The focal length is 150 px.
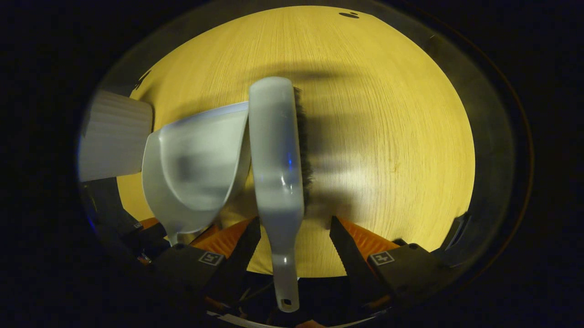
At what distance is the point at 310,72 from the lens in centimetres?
15.3

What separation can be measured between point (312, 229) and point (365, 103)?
18.7 centimetres

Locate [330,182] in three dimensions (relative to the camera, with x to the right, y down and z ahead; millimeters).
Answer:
(41, 20, 159)

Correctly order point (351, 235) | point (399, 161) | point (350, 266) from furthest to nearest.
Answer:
point (399, 161) → point (351, 235) → point (350, 266)

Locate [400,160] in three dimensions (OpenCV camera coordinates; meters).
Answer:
(0.130, -0.009, 0.144)

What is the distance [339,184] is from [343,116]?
8.8 centimetres

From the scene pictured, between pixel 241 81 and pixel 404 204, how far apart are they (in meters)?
0.294

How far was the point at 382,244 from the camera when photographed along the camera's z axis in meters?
0.084

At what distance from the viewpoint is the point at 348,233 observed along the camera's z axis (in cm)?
10.9

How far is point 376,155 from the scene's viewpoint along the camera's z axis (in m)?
0.149

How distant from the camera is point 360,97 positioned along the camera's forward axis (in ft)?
0.479

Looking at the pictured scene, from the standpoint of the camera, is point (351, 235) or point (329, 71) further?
point (329, 71)

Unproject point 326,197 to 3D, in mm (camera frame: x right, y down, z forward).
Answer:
(37, 39, 161)

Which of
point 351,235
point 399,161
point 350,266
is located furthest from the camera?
point 399,161

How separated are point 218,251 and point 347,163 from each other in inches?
6.08

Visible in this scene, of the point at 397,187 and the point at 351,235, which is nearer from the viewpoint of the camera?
the point at 351,235

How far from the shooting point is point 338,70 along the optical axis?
0.147 m

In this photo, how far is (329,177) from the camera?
0.523 ft

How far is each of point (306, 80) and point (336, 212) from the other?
189 mm

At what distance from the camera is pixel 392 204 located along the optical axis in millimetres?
149

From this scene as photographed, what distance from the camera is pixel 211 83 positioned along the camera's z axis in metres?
0.176

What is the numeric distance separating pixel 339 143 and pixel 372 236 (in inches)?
4.45
